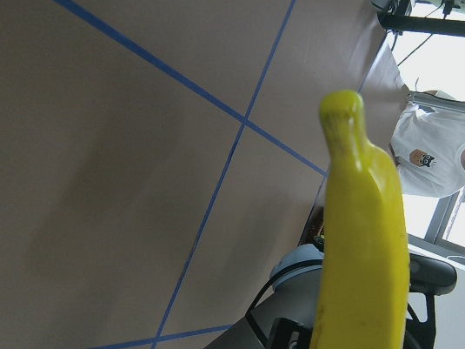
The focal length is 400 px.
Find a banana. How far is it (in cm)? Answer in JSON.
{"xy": [358, 330], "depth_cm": 11.8}
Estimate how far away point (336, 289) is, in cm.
12.1
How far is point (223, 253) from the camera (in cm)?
75.8
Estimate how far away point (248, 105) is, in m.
0.673
